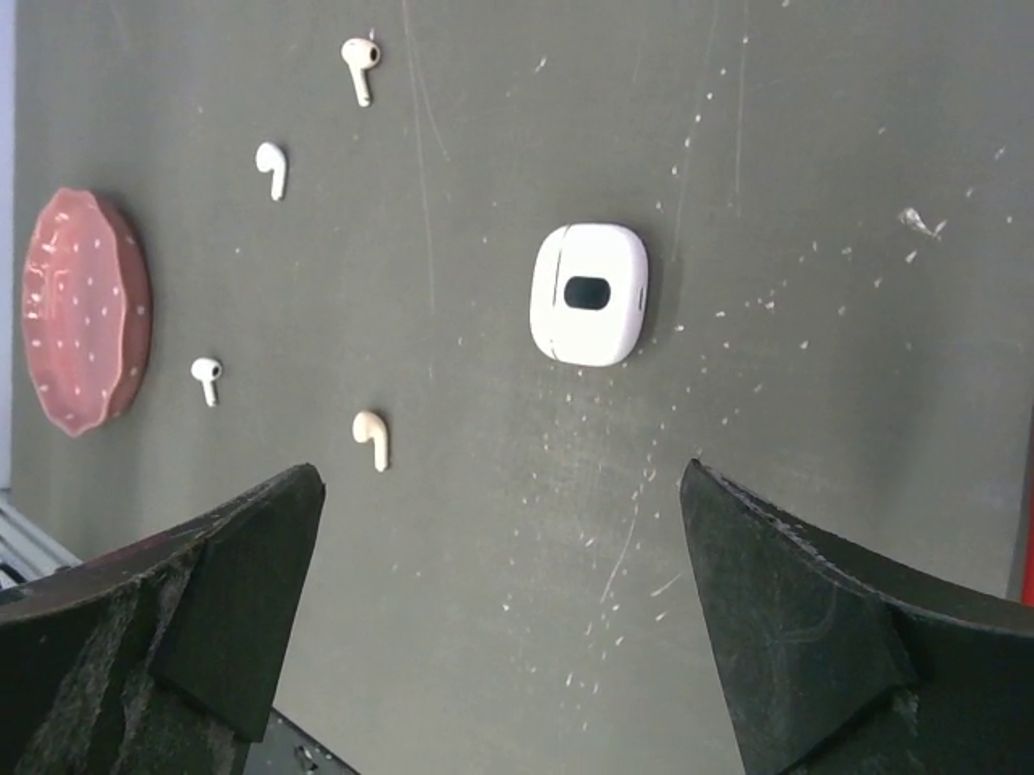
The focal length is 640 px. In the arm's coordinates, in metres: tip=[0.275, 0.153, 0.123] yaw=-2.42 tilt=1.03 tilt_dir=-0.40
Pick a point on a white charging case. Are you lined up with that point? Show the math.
White charging case: at (590, 275)
Spot straight below the gripper: (676, 450)
Offset right in the image ≈ -0.023 m
Offset up in the image ≈ 0.064 m
Image right, in the arm's axes = (cos(yaw), sin(yaw)) = (cos(-2.42), sin(-2.42)) = (-0.751, -0.661)
Image up, in the arm's axes = (-sin(yaw), cos(yaw)) = (0.661, -0.751)
Move = offset right × image right + offset up × image up = -0.023 × (-0.751, -0.661) + 0.064 × (0.661, -0.751) = (0.060, -0.033) m
Goal = tip + move = (0.275, 0.153) + (0.060, -0.033) = (0.335, 0.120) m
Length of the move = √(0.060² + (-0.033)²) = 0.068 m
Lined up (within 0.02 m)? 0.068 ≥ 0.02, so no
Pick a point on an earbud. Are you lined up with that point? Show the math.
Earbud: at (361, 52)
Spot straight below the gripper: (676, 450)
Offset right in the image ≈ -0.161 m
Offset up in the image ≈ 0.196 m
Image right, in the arm's axes = (cos(yaw), sin(yaw)) = (cos(-2.42), sin(-2.42)) = (-0.751, -0.661)
Image up, in the arm's axes = (-sin(yaw), cos(yaw)) = (0.661, -0.751)
Move = offset right × image right + offset up × image up = -0.161 × (-0.751, -0.661) + 0.196 × (0.661, -0.751) = (0.250, -0.041) m
Goal = tip + move = (0.275, 0.153) + (0.250, -0.041) = (0.525, 0.112) m
Length of the move = √(0.250² + (-0.041)²) = 0.253 m
Lined up (within 0.02 m)? 0.253 ≥ 0.02, so no
